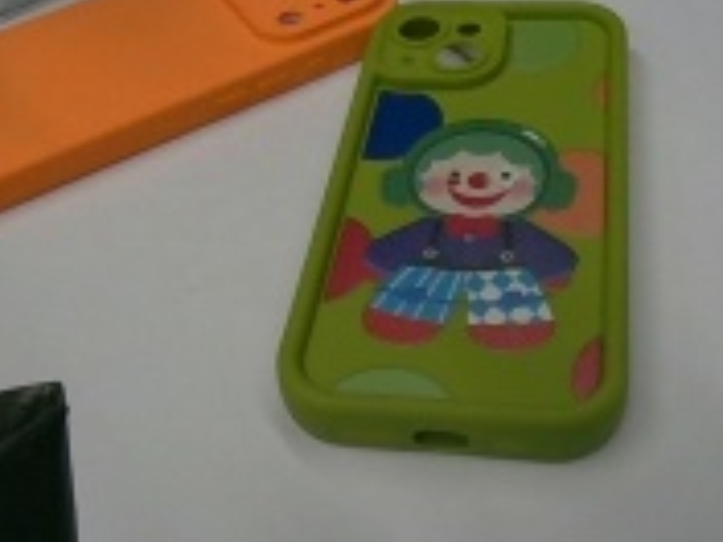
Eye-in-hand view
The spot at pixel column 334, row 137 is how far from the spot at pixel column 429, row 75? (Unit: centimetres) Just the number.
3.3
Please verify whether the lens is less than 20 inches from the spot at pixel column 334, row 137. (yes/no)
Yes.
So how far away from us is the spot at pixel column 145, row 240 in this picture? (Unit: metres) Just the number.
0.249
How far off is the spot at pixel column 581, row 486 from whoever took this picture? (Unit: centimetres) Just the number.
18.0
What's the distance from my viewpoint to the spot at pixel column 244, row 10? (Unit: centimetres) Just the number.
29.3
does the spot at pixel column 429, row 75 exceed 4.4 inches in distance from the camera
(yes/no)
Yes.
